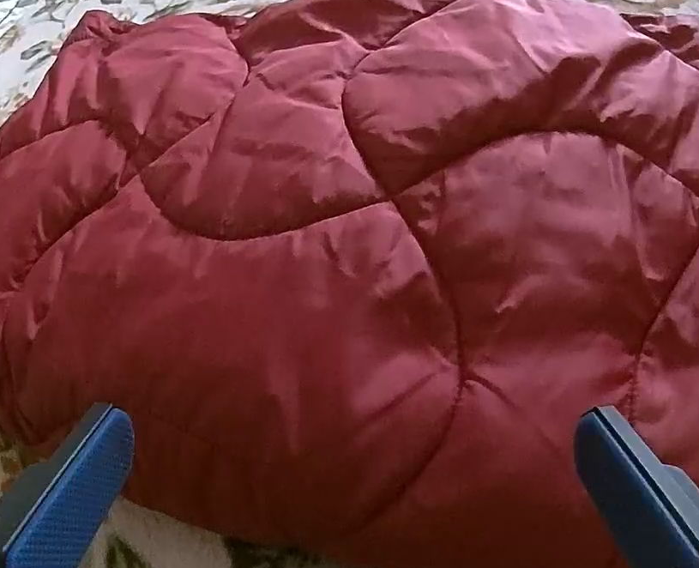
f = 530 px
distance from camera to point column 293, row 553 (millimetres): 211
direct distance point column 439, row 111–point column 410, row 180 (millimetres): 33
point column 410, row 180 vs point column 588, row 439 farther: point column 410, row 180
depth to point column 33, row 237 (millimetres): 229
